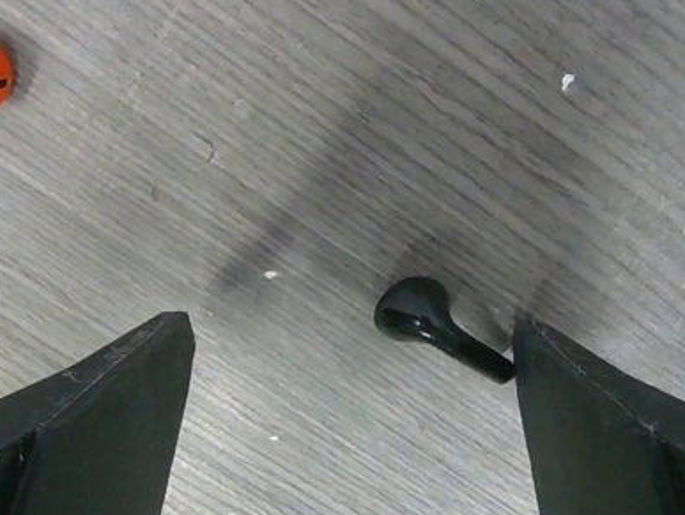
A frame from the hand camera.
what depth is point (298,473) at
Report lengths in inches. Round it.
7
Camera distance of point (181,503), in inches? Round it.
7
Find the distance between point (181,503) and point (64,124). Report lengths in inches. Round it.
4
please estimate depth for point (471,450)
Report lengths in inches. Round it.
6
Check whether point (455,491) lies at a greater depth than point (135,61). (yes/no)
Yes
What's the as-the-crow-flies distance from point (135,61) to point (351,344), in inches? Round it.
3
